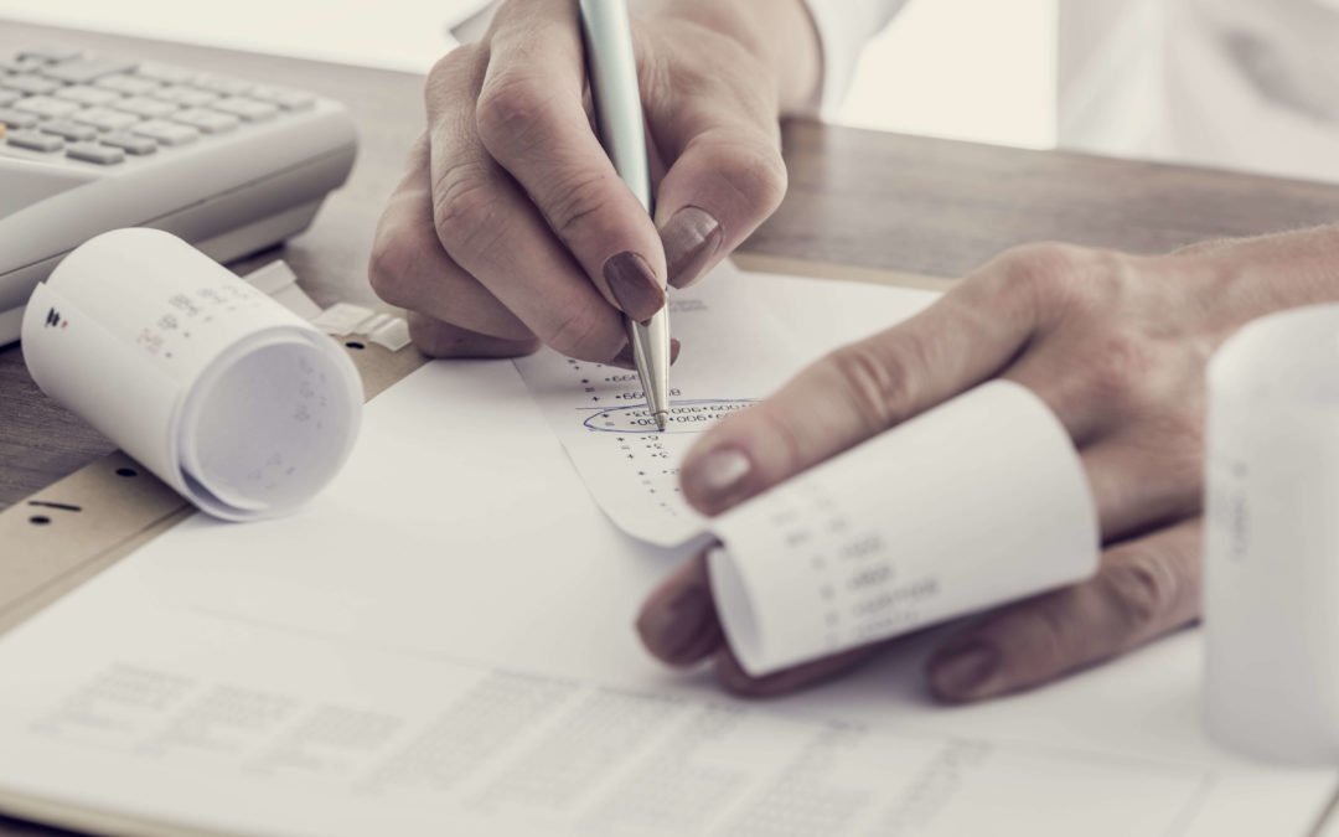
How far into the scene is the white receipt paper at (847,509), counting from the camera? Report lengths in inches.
Close to 15.2in.

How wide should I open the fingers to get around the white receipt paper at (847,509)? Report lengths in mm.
The white receipt paper at (847,509): about 67mm.

